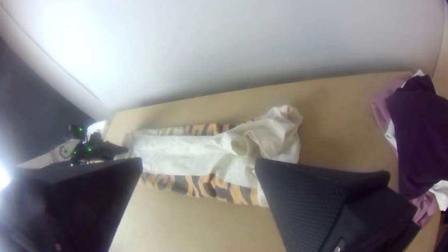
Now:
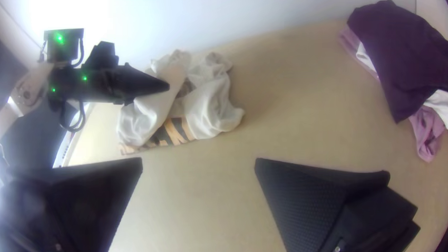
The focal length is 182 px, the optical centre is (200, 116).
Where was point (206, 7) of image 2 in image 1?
[236, 39]
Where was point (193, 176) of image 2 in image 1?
[225, 232]
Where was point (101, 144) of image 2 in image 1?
hidden
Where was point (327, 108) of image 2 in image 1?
hidden
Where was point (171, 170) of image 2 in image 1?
[203, 222]
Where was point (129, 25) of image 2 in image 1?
[148, 48]
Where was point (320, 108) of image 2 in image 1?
hidden
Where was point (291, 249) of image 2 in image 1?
on the gripper
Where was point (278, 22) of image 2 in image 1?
[308, 61]
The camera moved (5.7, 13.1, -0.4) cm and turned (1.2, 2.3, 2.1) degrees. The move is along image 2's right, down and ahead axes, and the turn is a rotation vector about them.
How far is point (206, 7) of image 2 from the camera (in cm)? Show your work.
Same point in image 1: (236, 39)
Lens distortion: too large to triangulate
Estimated depth ≈ 50.1 cm
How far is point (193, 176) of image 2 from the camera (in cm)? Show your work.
Same point in image 1: (225, 232)
Lens distortion: too large to triangulate
Estimated depth ≈ 31.0 cm
